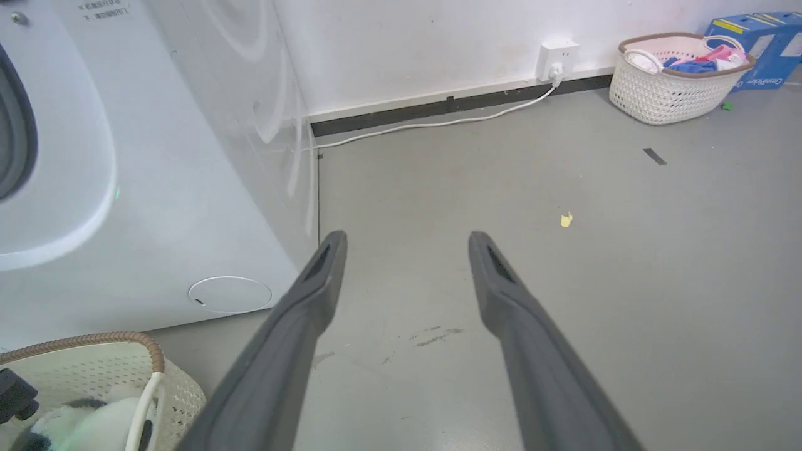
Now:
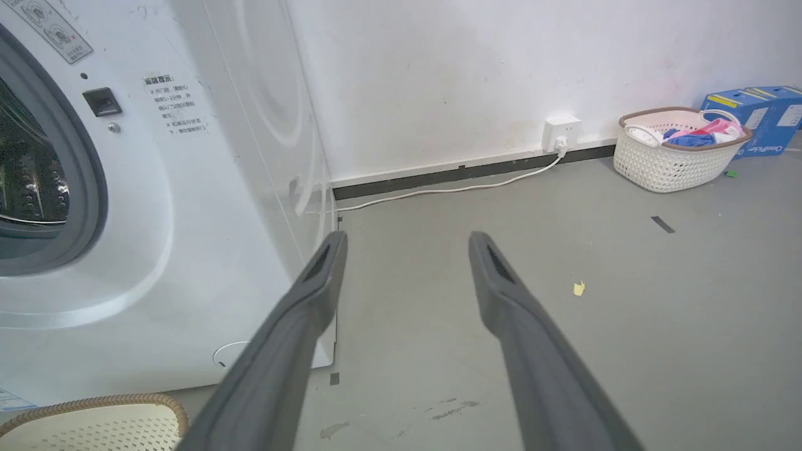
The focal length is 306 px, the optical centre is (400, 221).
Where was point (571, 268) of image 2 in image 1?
[560, 201]
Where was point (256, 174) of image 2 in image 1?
[203, 79]
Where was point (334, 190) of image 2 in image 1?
[313, 126]
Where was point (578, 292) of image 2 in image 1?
[565, 223]
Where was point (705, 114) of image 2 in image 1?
[709, 40]
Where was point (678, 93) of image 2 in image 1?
[683, 17]
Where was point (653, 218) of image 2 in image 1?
[645, 150]
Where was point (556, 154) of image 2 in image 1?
[551, 84]
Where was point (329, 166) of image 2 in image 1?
[305, 98]
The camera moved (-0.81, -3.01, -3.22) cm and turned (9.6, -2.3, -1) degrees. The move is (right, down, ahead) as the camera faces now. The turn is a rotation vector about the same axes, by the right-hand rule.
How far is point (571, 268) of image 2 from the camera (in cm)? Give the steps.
Match in image 1: (560, 201)
Lens distortion: small
With the camera's turn undone = (560, 201) rotated by (-9.6, 2.3, 1) degrees = (577, 256)
Parallax in y = 256 - 268 = -12 px
Pixels from centre = 256 - 221 = 35 px
Depth = (focal length * move down - pixels from centre * move ahead) / parallax = (306 * (-3.01) - 35 * (-3.22)) / (-12) = (-921.06 - (-112.7)) / (-12) = -808.36 / (-12) = 67.4 cm
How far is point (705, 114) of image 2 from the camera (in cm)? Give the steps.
Match in image 1: (709, 40)
Lens distortion: too large to triangulate
Estimated depth: about 83.8 cm
